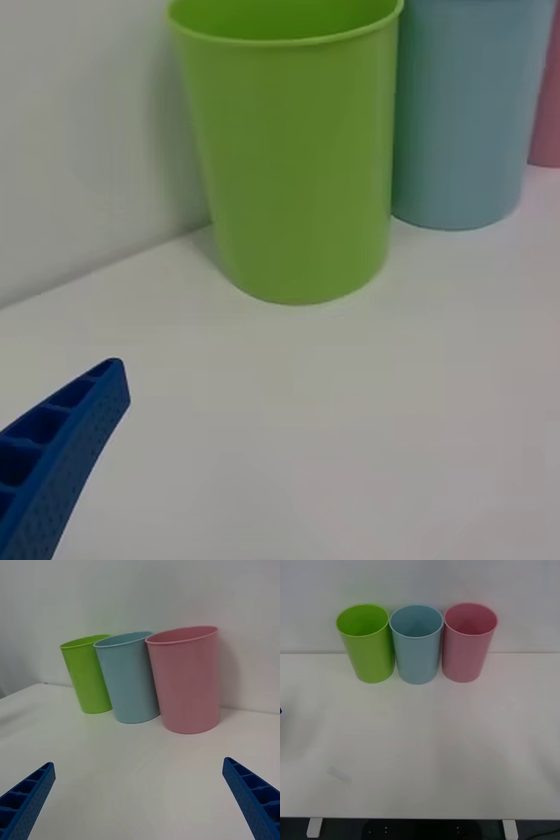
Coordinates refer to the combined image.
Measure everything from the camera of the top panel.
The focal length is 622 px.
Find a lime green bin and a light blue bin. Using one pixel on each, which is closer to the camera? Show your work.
Lime green bin: at (298, 147), depth ≈ 41.6 cm
Light blue bin: at (461, 92), depth ≈ 49.5 cm
Compare the depths: 41.6 < 49.5
Closer: lime green bin
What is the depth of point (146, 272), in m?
0.54
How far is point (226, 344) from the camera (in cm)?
46.8
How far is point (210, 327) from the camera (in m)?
0.48
